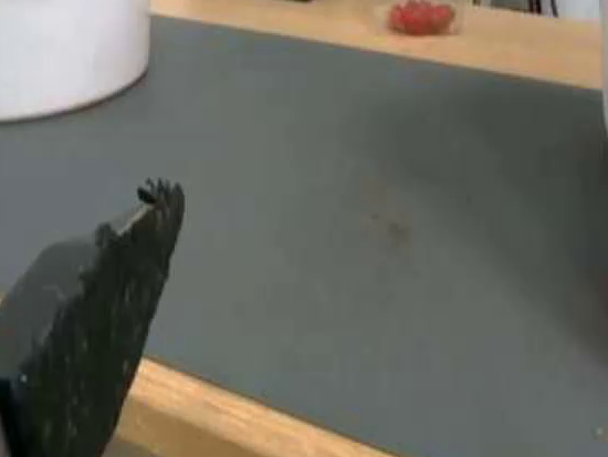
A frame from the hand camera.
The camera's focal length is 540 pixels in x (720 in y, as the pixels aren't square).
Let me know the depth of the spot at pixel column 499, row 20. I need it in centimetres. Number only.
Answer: 68.2
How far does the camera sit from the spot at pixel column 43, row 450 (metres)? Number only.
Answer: 0.078
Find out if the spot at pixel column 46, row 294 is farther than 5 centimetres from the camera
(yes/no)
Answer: yes
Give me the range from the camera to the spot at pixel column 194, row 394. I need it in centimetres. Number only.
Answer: 23.1
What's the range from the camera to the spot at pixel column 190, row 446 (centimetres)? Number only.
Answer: 23.2
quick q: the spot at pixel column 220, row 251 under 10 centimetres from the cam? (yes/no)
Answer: no
